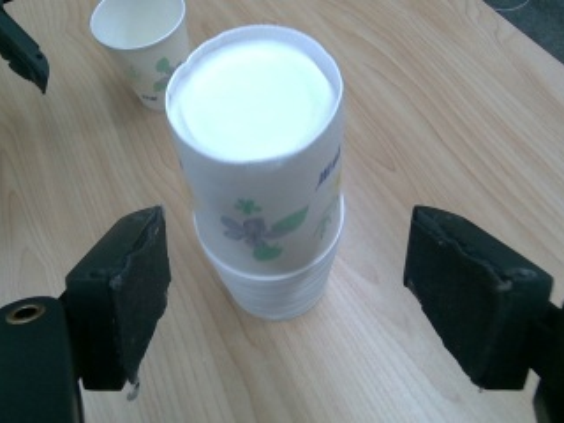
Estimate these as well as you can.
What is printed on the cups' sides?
They have a floral design with green leaves and purplish shapes.
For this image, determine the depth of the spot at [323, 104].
117 millimetres
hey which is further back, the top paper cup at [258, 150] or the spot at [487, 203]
The spot at [487, 203]
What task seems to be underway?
Stacking paper cups
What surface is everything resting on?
Everything is on a light wood-grain tabletop.
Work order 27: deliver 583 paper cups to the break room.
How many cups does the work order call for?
The work order calls for 583 paper cups.
